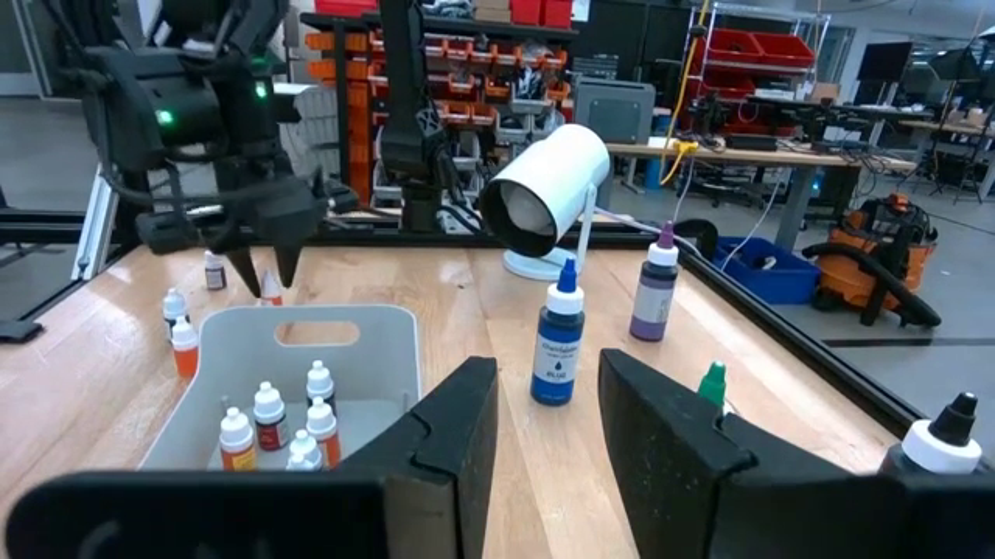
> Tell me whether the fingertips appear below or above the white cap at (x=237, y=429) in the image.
above
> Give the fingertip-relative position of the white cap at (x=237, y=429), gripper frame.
left by 6.4 inches, then down by 4.9 inches, then forward by 5.6 inches
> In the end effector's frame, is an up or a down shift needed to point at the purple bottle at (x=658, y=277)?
down
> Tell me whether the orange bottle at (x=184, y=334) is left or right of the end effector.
left
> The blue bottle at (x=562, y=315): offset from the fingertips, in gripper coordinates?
right by 1.3 inches, then down by 3.6 inches, then forward by 9.0 inches
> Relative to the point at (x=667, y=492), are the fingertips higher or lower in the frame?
higher
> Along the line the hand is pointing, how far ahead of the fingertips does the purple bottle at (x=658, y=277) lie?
13.1 inches
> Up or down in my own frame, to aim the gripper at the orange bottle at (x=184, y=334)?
down
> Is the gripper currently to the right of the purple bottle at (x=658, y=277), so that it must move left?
no
